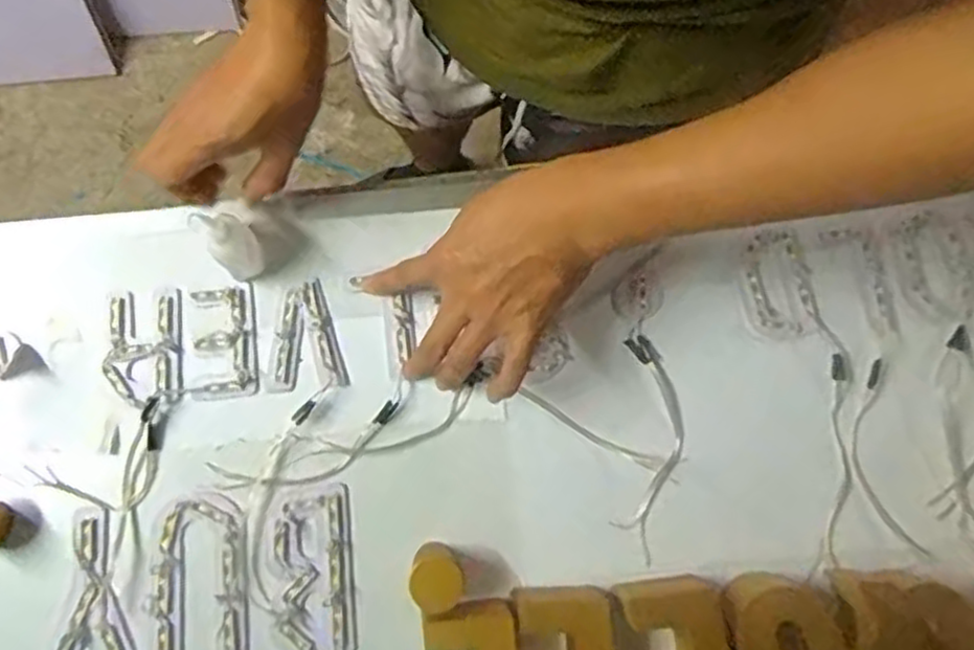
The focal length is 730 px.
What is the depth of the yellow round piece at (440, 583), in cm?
48.0
